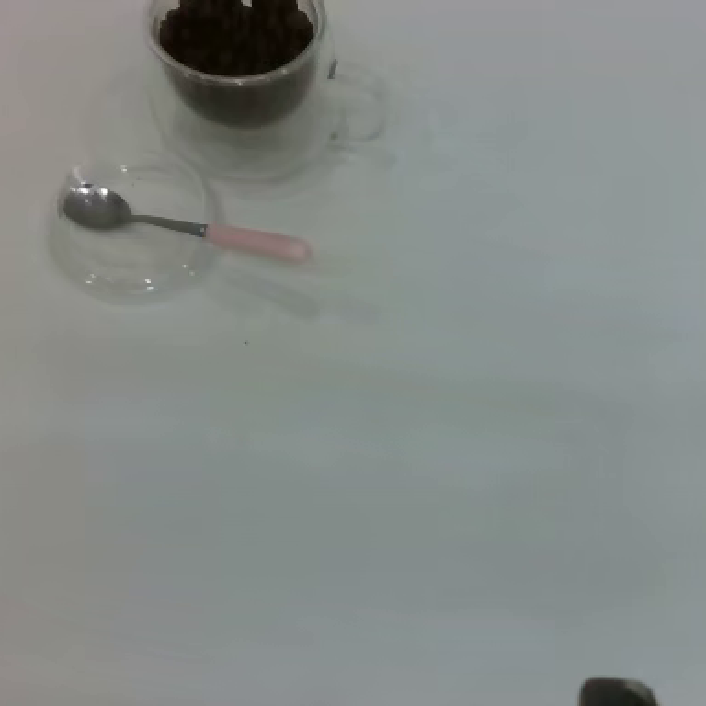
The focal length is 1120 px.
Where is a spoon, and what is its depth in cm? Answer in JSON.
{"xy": [92, 206], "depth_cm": 57.4}
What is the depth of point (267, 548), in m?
0.496
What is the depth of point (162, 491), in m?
0.507
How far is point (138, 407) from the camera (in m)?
0.527
